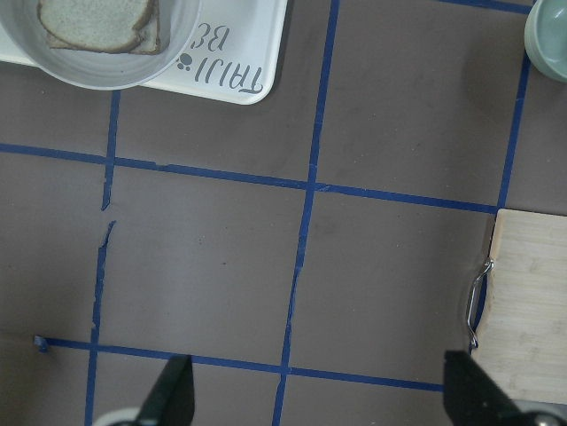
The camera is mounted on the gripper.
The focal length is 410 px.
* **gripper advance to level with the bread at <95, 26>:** 0.292 m
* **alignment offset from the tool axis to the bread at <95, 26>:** 0.210 m left, then 0.221 m up
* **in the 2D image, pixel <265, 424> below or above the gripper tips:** below
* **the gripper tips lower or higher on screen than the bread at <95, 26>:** lower
